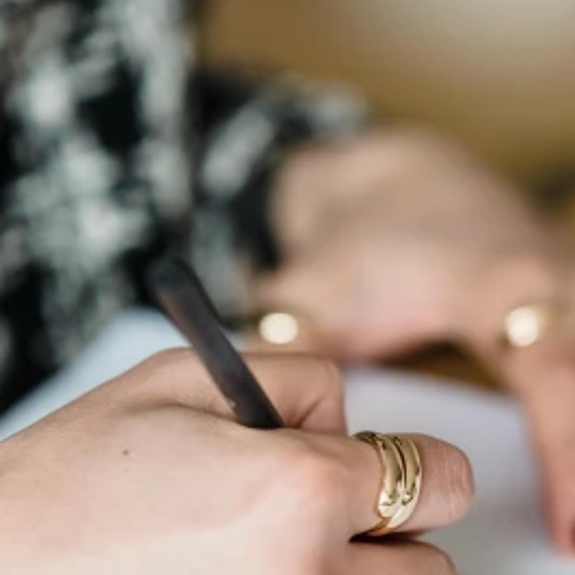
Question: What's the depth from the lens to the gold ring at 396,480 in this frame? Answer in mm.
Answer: roughly 640 mm

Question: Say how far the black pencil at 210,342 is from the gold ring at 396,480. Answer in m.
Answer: roughly 0.055 m

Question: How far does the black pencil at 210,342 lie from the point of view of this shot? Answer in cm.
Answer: roughly 63.0 cm

